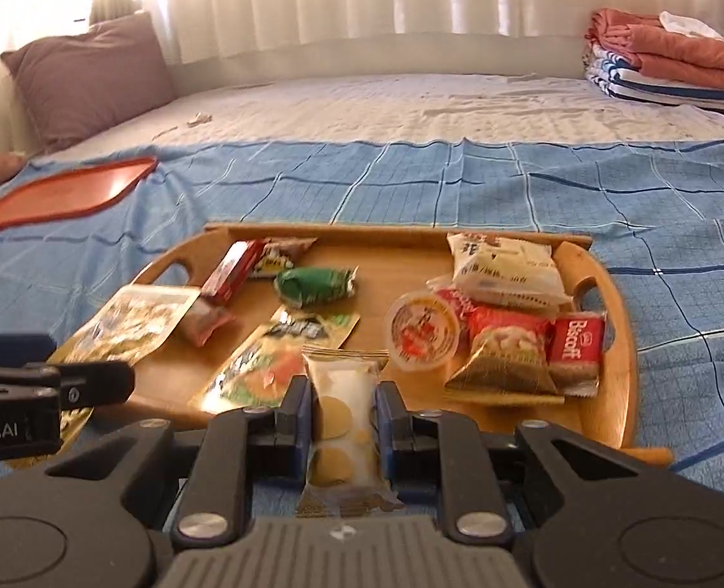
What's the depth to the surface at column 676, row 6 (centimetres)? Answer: 113.9
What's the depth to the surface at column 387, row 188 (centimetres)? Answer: 56.0
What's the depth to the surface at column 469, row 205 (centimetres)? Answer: 50.0
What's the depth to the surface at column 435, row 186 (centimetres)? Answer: 55.3
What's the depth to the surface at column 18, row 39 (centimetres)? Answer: 104.9
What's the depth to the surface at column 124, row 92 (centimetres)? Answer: 136.5
